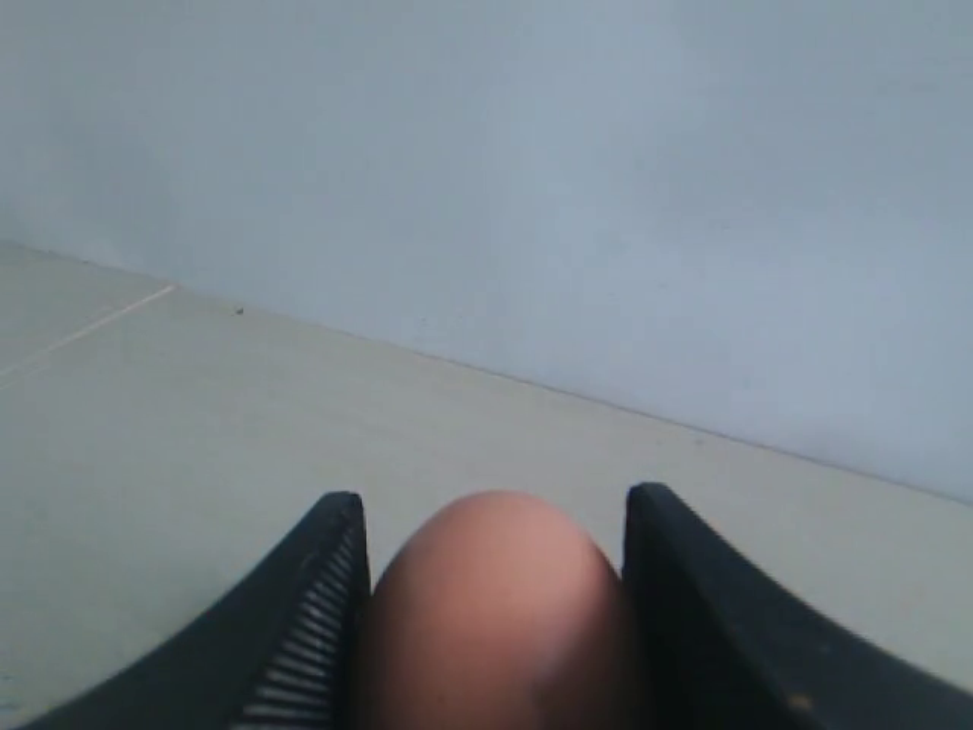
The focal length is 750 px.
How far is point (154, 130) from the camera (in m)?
0.662
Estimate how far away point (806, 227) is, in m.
0.384
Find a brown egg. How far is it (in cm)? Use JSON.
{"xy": [497, 627], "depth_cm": 9.4}
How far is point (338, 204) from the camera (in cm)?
57.8
